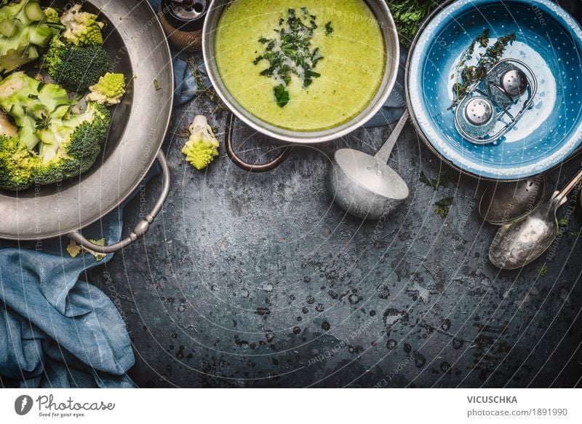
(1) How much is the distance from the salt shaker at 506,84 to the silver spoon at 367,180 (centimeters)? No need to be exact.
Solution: around 19 cm
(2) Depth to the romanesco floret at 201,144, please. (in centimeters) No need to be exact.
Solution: around 64 cm
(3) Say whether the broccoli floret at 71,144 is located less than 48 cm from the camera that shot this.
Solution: no
